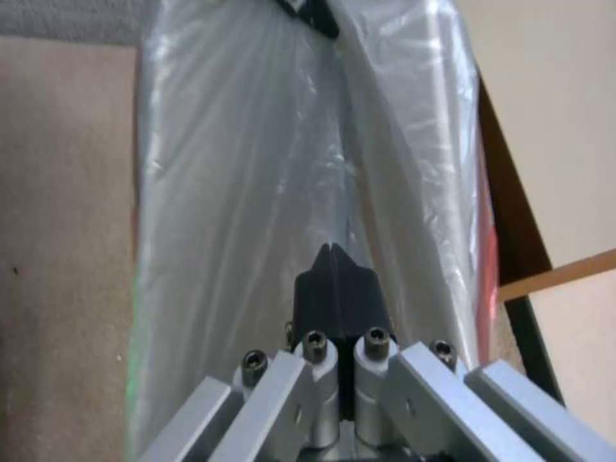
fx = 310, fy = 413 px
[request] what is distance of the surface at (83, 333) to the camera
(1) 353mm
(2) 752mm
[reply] 1
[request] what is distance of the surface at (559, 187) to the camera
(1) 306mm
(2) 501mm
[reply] 1
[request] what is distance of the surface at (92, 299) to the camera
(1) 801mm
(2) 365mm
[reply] 2
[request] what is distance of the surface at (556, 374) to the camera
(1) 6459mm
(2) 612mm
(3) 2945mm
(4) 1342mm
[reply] 2
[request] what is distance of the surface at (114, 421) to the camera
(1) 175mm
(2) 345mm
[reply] 2
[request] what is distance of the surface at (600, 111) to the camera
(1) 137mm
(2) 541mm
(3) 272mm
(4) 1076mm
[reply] 3
